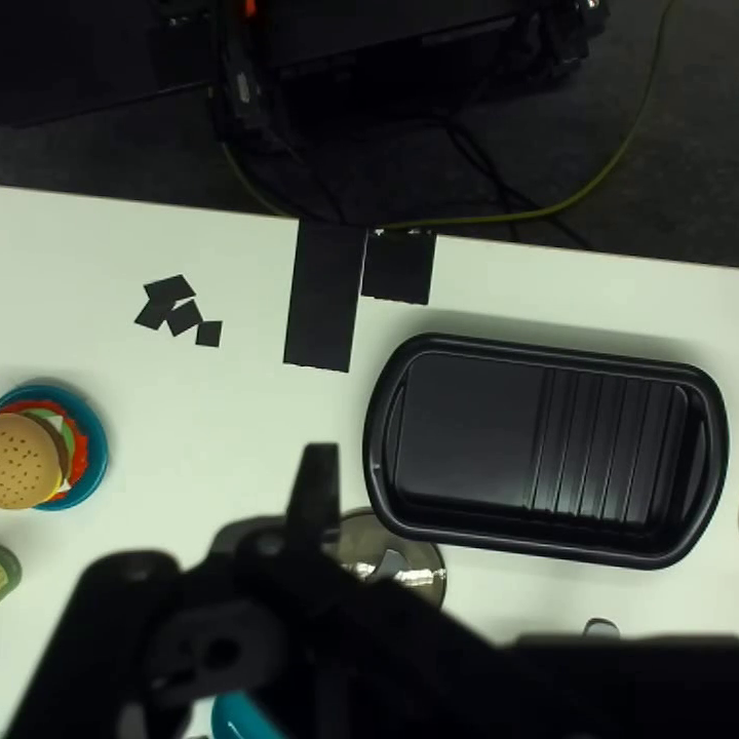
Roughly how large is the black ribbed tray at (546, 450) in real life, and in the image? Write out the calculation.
True size ≈ 25.5 cm
Edge pixels: (365, 429), (724, 474)
Size in pixels = √((724 - 365)² + (474 - 429)²) = 362 px
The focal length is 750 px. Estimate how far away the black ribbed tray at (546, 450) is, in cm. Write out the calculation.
Distance = focal length × true size / size in pixels = 750 × 25.5 / 362 = 52.8 cm
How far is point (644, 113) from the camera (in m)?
1.279
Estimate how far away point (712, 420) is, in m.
0.523
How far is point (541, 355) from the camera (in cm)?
52.4
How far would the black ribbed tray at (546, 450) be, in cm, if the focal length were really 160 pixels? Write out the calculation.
Distance = focal length × true size / size in pixels = 160 × 25.5 / 362 = 11.3 cm
